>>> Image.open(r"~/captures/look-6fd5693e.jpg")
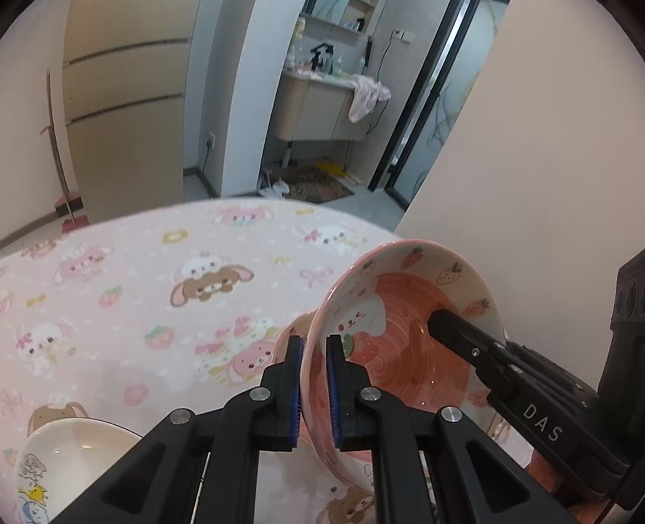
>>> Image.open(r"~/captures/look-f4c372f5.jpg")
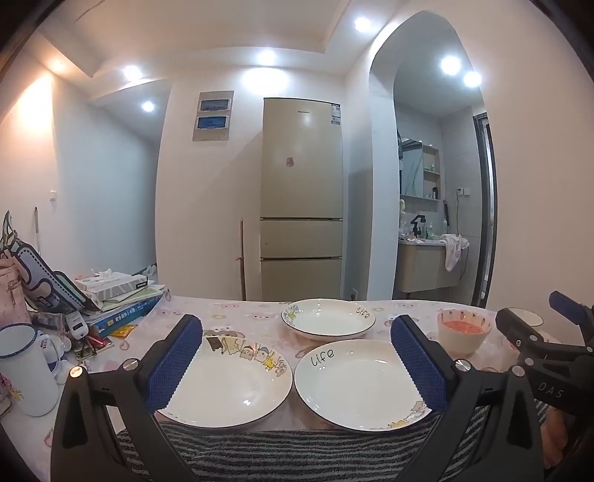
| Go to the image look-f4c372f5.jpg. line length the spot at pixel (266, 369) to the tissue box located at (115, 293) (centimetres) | 41.1 |
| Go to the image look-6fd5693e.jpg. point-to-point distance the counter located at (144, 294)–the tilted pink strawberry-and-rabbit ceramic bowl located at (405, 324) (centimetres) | 25.2 |
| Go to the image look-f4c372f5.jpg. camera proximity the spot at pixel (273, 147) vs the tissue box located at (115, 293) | tissue box located at (115, 293) |
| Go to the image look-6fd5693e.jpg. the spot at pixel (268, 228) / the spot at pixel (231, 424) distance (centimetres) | 31.6 |
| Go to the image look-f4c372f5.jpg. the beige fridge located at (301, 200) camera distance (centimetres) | 137.4 |
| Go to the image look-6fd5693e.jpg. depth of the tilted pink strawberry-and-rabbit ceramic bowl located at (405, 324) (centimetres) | 15.6 |
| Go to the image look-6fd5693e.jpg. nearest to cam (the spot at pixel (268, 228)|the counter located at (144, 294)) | counter located at (144, 294) |
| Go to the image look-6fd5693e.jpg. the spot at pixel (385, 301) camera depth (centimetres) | 15.1 |
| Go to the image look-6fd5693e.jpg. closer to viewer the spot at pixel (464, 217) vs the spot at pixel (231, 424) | spot at pixel (231, 424) |
